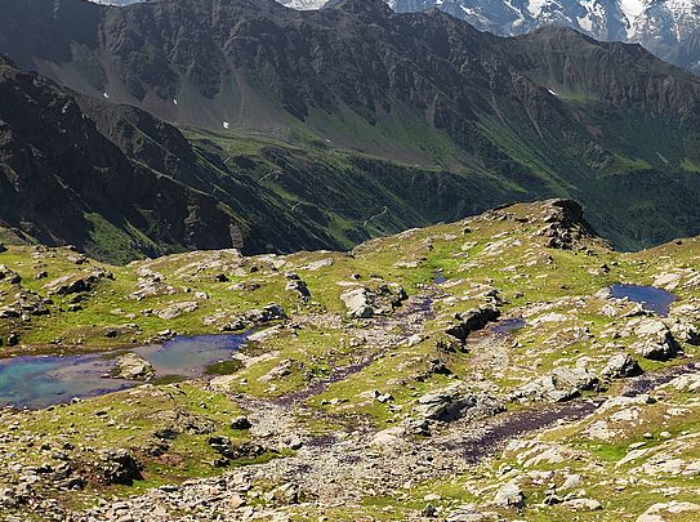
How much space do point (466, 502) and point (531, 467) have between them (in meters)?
11.2

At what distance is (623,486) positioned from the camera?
5388cm

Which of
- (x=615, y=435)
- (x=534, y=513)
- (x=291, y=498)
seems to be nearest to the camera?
(x=534, y=513)

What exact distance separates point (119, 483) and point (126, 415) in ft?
60.1

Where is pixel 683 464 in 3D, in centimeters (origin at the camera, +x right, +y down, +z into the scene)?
(2603, 1592, 5774)

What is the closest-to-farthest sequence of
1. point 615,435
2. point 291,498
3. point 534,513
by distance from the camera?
point 534,513
point 291,498
point 615,435

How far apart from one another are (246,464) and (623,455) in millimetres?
33952

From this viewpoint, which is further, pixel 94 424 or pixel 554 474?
pixel 94 424

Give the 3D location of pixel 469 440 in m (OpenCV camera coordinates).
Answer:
(12.53, 18.61, 78.66)

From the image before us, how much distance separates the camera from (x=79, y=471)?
6045 cm

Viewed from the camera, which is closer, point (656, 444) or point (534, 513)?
point (534, 513)

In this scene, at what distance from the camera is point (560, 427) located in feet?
258

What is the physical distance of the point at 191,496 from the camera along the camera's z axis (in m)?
59.9

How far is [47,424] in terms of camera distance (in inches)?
3042

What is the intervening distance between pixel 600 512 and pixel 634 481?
25.4 ft

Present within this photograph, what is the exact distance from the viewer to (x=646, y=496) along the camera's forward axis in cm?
5015

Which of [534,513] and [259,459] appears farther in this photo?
[259,459]

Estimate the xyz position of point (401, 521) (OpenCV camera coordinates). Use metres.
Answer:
(3.50, 17.21, 50.68)

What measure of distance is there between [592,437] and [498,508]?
2410 centimetres

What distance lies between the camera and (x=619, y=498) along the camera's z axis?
51171 millimetres

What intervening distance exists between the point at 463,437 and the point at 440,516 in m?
28.0

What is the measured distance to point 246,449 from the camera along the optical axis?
2906 inches

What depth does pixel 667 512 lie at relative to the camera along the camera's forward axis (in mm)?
45539
